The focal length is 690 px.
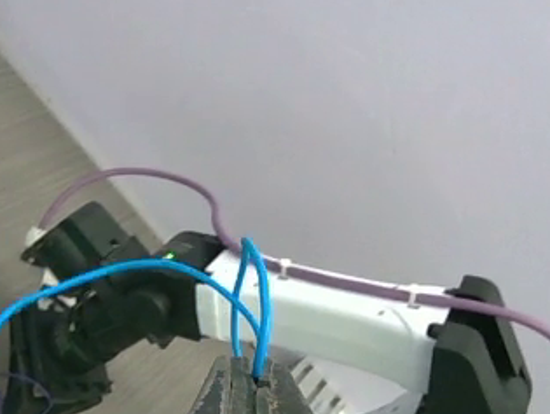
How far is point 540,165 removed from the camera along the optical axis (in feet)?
2.281

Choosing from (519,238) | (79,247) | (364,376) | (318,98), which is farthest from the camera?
(364,376)

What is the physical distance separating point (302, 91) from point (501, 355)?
430mm

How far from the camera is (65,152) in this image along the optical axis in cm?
91.6

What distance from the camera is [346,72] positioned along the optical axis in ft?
2.514

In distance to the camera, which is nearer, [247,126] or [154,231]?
[247,126]

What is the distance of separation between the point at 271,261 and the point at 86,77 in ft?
1.813

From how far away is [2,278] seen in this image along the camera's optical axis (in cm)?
74.4

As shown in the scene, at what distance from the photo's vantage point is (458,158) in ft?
2.411

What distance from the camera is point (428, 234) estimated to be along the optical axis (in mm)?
781

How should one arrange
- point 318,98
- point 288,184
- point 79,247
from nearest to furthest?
point 79,247 < point 318,98 < point 288,184

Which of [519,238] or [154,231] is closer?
[519,238]

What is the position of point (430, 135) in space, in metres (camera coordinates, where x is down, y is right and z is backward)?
(-0.074, 0.165, -0.742)

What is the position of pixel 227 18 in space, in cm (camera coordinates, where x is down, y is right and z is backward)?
(-21.4, -5.4, -81.8)

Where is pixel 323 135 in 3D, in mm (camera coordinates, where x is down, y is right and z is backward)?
(-80, 56, -803)

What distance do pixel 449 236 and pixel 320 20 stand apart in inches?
10.79

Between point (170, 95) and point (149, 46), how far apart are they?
64mm

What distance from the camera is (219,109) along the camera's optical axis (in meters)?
0.862

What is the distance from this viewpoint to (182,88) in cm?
87.9

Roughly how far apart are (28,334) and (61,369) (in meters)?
0.044

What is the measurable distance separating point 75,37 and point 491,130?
21.83 inches

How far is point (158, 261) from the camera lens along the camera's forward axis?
0.506 meters

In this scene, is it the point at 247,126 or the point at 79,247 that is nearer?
the point at 79,247
